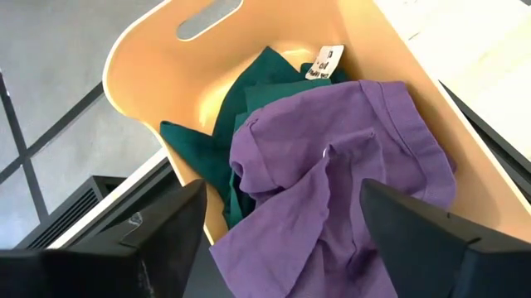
(1) Which way must the purple towel located at [332, 190] move to reach the yellow basket located at [141, 74], left or right?
Solution: left
(2) Compared to the yellow basket located at [141, 74], is the purple towel located at [332, 190] down or up on screen?
Solution: down
(3) Can you tell me whether moving the gripper 10 inches forward would leave its fingertips short of the yellow basket located at [141, 74]?
Solution: no
